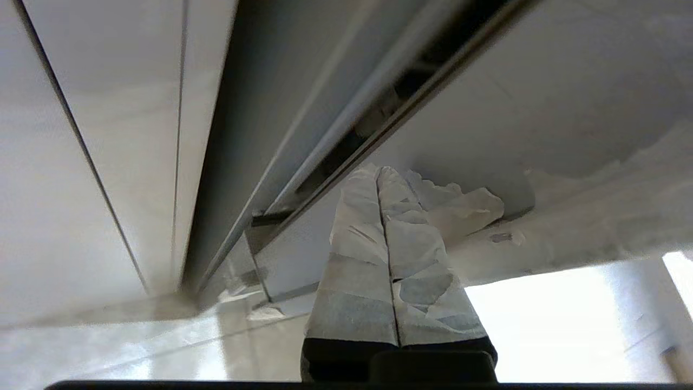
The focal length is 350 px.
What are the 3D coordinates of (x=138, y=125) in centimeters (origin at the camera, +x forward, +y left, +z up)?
(25.6, 15.2, 5.3)

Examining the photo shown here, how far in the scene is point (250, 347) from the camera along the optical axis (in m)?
0.989

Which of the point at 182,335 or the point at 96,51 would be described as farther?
the point at 182,335

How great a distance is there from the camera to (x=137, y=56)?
197mm

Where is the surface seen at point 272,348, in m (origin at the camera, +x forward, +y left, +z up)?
(1.002, 0.212, -0.427)

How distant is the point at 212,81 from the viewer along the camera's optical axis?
22.9 centimetres

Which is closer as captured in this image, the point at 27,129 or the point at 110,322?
the point at 27,129

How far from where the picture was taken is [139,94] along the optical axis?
22.6 cm

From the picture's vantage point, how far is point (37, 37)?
17.7cm

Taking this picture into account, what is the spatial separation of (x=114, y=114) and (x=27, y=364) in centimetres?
92.4

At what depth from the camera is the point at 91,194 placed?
34.4cm

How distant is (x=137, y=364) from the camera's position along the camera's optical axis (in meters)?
0.896

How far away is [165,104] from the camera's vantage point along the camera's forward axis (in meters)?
0.239

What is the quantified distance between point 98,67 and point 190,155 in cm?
11.5

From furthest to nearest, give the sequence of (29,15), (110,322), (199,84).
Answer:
(110,322), (199,84), (29,15)

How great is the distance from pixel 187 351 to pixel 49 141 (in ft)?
2.832

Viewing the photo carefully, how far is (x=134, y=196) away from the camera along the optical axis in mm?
365

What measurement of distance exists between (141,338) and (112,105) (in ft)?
2.932

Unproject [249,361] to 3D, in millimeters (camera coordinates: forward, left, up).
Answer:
(977, 271, -451)

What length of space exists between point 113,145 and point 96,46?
0.107 meters

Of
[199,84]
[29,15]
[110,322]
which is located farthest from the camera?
[110,322]

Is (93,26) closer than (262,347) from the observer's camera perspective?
Yes

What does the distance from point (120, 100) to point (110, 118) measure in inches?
0.96
